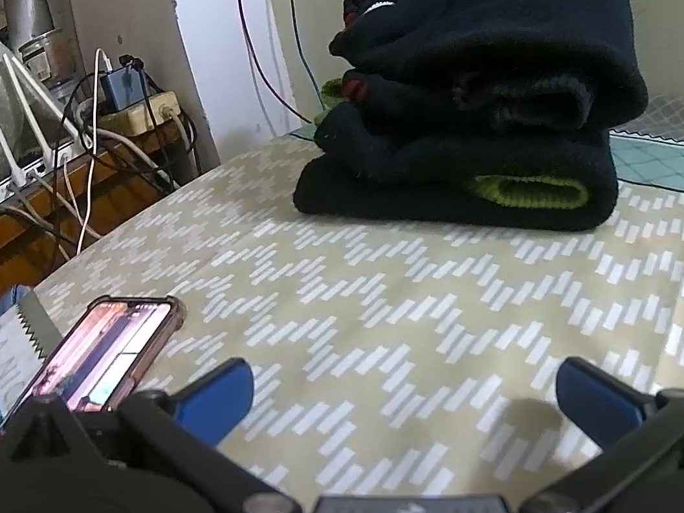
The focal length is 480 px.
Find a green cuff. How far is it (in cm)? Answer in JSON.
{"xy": [529, 191], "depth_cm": 24.6}
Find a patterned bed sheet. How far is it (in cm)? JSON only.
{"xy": [431, 311], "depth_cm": 20.9}
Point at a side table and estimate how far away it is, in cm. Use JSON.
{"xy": [2, 263], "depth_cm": 40.8}
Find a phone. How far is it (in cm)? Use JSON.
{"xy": [105, 356], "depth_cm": 19.4}
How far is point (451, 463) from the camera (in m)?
0.145
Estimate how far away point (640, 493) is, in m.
0.059
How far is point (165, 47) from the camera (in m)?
0.503
